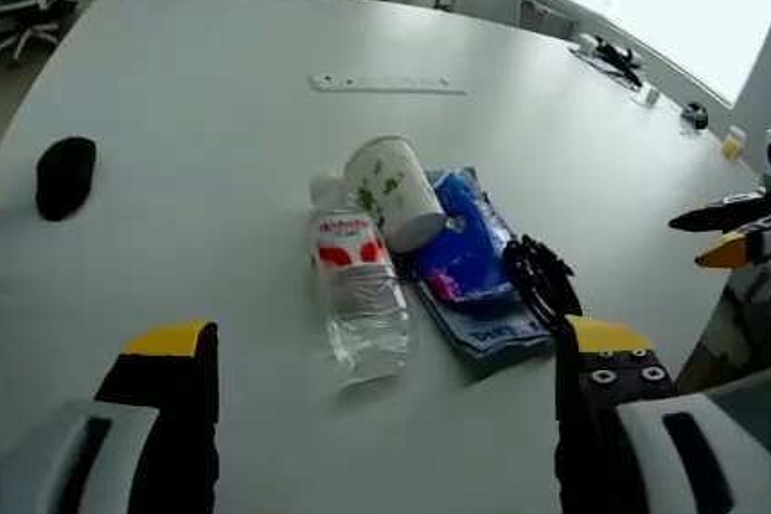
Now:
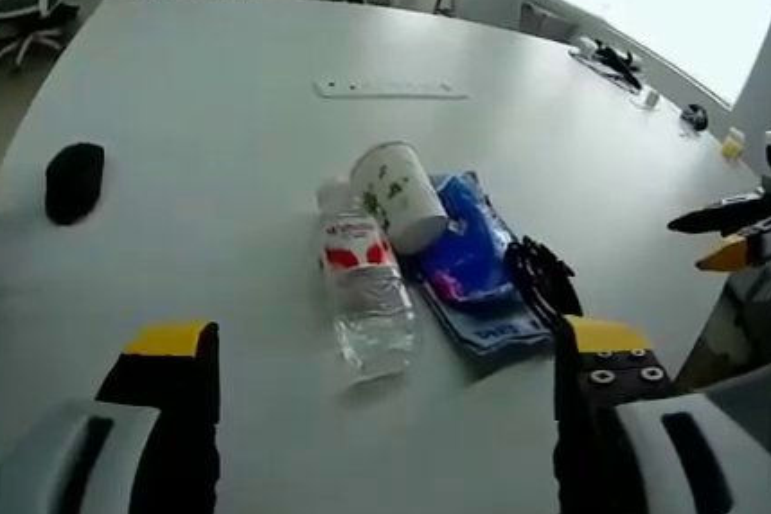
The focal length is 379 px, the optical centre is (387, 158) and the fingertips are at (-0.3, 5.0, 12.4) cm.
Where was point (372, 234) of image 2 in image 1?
[366, 232]
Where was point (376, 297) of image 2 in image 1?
[369, 297]
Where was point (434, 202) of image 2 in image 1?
[430, 199]
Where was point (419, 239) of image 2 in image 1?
[415, 237]
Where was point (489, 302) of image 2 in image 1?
[487, 303]
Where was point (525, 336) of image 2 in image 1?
[523, 338]
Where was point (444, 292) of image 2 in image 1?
[441, 291]
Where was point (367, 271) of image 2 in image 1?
[361, 270]
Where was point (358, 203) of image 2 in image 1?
[353, 200]
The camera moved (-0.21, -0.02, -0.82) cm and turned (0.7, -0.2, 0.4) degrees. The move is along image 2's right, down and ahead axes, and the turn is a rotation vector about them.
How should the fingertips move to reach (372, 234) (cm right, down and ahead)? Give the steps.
Match in image 1: (366, 232)
Lens distortion: small
With the camera's turn undone = (366, 232) rotated by (-0.7, 0.2, -0.4) degrees = (368, 237)
Shift in x = 368 − 372 = -4 px, too small to triangulate
Depth by eye ≈ 28.0 cm
Right of the camera = (x − centre x) × depth / focal length = (372 − 387) × 28.0 / 379 = -1.1 cm
Down from the camera = (y − centre y) × depth / focal length = (234 − 158) × 28.0 / 379 = 5.6 cm
From the fingertips = (right, down, depth) − fingertips = (-1.1, 5.6, 28.0) − (-0.3, 5.0, 12.4) = (-0.8, 0.6, 15.6) cm
Between the fingers? no
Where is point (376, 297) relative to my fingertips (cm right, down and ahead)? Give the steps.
Match in image 1: (369, 297)
Lens distortion: small
With the camera's turn undone = (369, 297) rotated by (-0.7, 0.2, -0.4) degrees = (371, 302)
Shift in x = 371 − 376 = -5 px, too small to triangulate
Depth by eye ≈ 24.6 cm
Right of the camera ≈ -0.7 cm
Down from the camera ≈ 9.5 cm
From the fingertips = (right, down, depth) − fingertips = (-0.7, 9.5, 24.6) − (-0.3, 5.0, 12.4) = (-0.4, 4.5, 12.2) cm
Between the fingers? no
